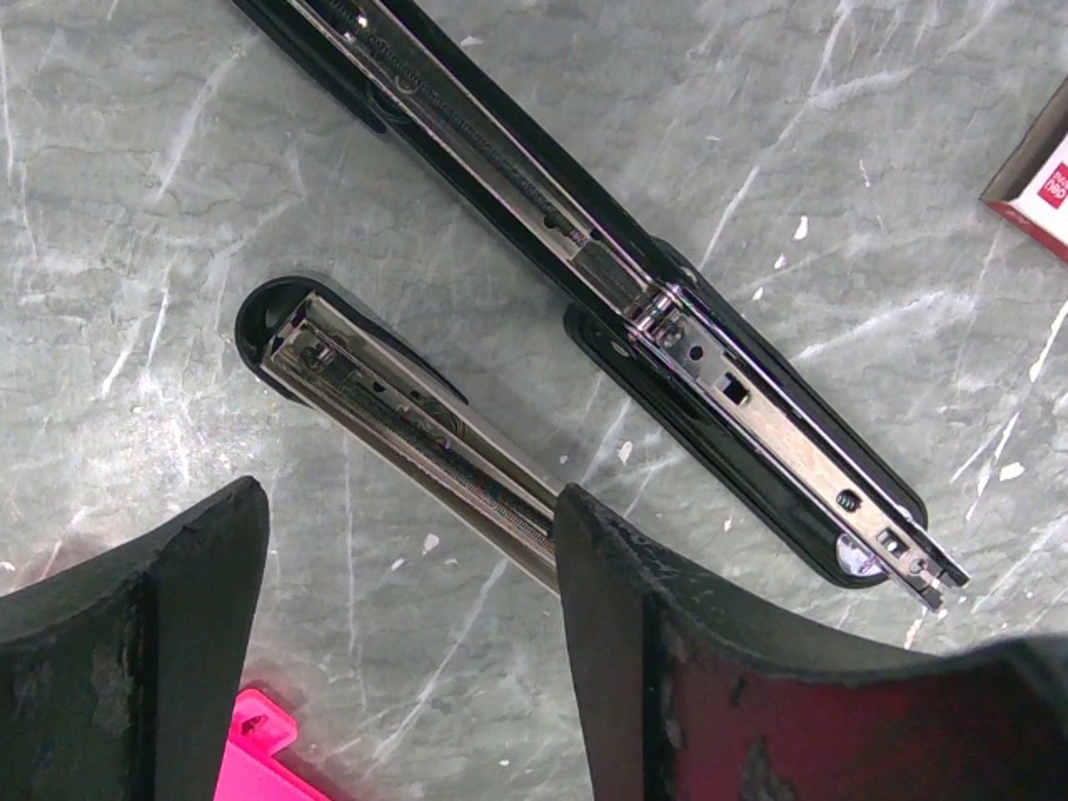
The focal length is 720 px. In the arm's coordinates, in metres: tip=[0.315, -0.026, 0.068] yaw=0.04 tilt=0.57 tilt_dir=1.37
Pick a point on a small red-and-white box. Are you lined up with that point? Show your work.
Small red-and-white box: pixel (1067, 191)
Where the gripper would land: (394, 426)
Offset right in the picture ≈ 0.192 m
Offset up in the picture ≈ 0.056 m
Picture right, in the arm's axes = (cos(yaw), sin(yaw)) = (cos(0.04), sin(0.04)) = (0.999, 0.040)
Picture up, in the arm's axes = (-sin(yaw), cos(yaw)) = (-0.040, 0.999)
Move = offset right · picture right + offset up · picture up = 0.192 · (0.999, 0.040) + 0.056 · (-0.040, 0.999) = (0.190, 0.064) m
New position = tip + move = (0.315, -0.026) + (0.190, 0.064) = (0.505, 0.038) m
Length of the move = √(0.190² + 0.064²) = 0.200 m
Lined up (within 0.02 m)? 0.200 ≥ 0.02, so no
